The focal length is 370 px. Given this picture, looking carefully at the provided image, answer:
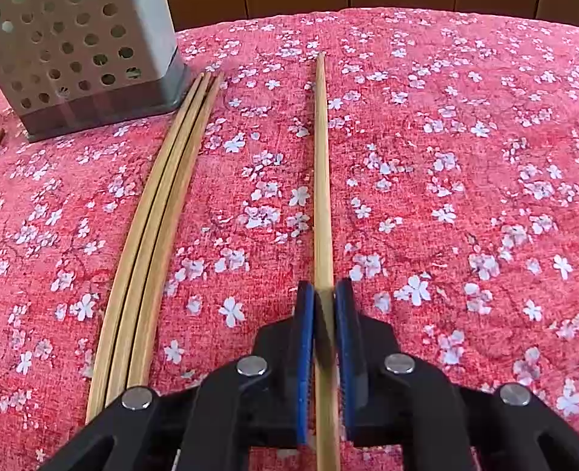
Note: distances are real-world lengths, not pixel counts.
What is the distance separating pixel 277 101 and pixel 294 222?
0.292 feet

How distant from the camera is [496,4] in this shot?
3.597 feet

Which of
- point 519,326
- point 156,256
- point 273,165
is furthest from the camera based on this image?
point 273,165

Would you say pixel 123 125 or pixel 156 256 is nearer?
pixel 156 256

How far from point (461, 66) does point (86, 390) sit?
27.5 centimetres

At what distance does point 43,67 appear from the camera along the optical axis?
178mm

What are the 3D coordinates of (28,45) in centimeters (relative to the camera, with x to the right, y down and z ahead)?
(-16.2, -10.7, 16.3)

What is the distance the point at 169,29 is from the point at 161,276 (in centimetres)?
16.0

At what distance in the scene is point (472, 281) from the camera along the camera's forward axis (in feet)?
0.415

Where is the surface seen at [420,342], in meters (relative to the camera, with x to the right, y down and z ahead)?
(0.043, 0.037, 0.117)

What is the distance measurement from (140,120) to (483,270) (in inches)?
8.16

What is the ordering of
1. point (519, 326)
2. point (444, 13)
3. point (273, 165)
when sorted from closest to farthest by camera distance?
point (519, 326)
point (273, 165)
point (444, 13)

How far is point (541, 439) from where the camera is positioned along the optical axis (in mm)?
49

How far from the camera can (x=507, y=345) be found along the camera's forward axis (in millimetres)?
110

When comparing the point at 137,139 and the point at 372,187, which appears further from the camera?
the point at 137,139

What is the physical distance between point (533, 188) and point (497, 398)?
12.8cm

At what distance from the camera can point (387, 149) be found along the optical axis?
17.3 cm

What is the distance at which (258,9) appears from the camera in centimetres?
118.3

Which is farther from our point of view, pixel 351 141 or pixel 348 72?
pixel 348 72

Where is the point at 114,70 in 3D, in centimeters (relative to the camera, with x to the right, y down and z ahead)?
(-10.6, -9.4, 18.9)

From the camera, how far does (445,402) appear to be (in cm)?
6.2

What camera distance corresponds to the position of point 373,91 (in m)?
0.202

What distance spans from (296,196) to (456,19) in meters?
0.244
